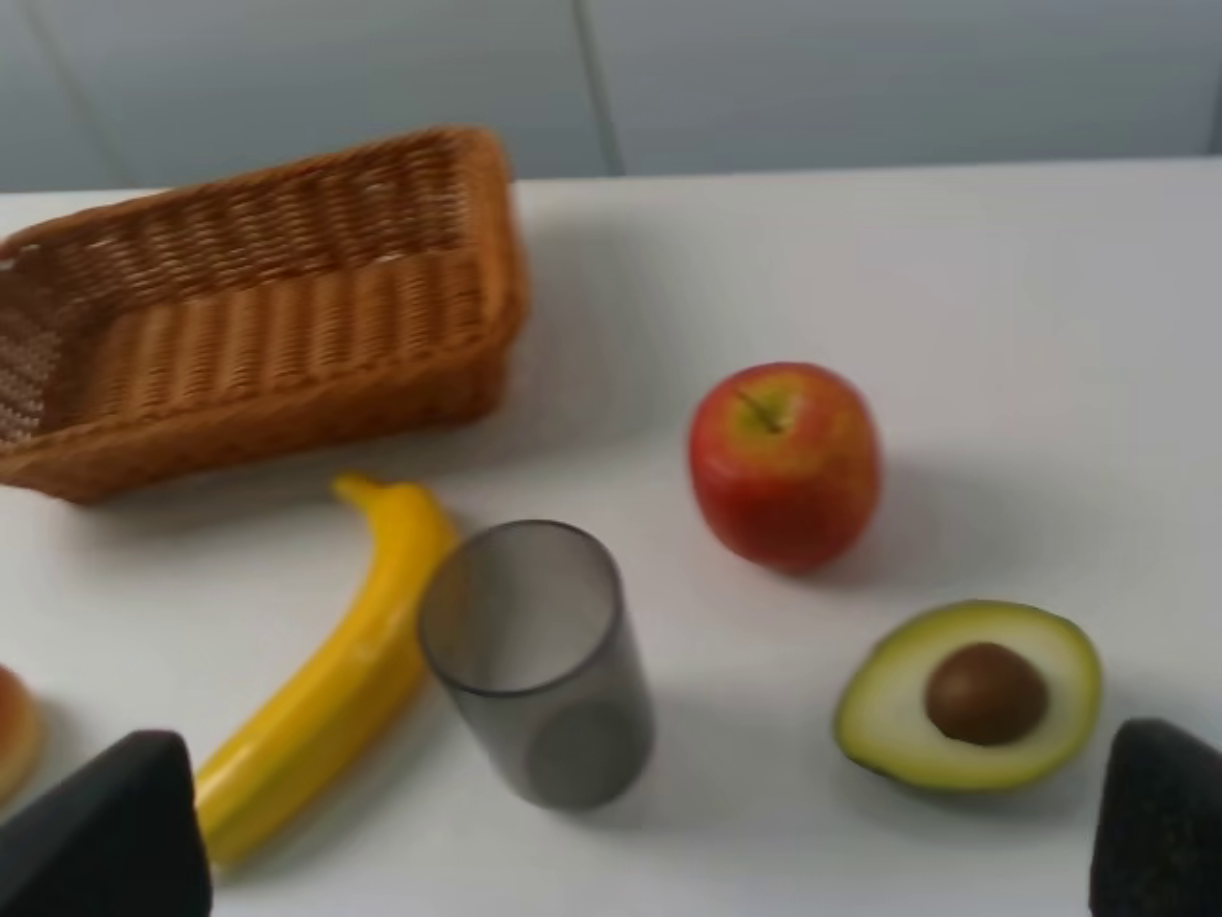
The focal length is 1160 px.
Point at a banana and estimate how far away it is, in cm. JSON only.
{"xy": [346, 671], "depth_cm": 45.4}
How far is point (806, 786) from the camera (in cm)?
42.9
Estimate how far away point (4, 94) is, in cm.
91.2
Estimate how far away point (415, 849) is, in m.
0.440
